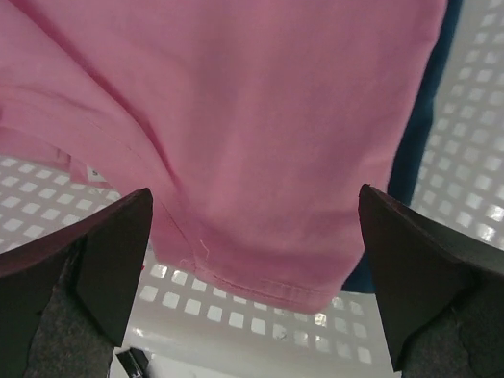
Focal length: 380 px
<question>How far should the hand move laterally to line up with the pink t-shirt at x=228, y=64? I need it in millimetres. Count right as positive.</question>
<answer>-13</answer>
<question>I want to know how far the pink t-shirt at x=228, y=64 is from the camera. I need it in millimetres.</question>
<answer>184</answer>
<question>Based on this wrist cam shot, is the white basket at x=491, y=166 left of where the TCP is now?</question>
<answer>No</answer>
